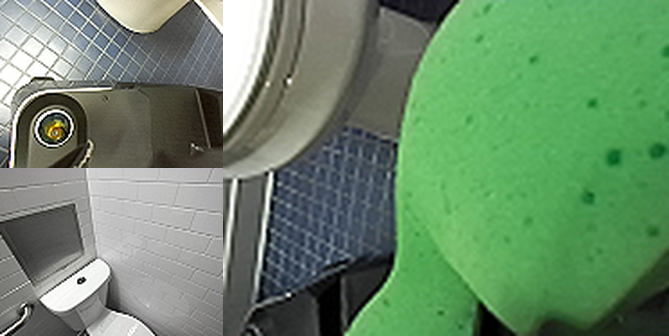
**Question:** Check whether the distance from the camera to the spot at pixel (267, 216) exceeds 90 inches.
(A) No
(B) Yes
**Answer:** (A)

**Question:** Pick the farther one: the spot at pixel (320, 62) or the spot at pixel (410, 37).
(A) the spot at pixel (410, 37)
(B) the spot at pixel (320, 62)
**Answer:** (A)

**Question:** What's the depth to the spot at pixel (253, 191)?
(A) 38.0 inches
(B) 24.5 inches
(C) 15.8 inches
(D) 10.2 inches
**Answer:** (A)

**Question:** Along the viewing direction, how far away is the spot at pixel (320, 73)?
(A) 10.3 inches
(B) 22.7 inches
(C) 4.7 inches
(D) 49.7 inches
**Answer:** (A)

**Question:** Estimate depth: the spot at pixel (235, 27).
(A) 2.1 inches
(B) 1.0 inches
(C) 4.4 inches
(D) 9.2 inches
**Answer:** (D)

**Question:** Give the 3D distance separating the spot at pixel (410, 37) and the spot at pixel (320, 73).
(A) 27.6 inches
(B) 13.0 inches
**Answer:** (B)

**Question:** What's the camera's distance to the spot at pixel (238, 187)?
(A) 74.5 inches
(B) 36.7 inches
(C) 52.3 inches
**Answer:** (B)

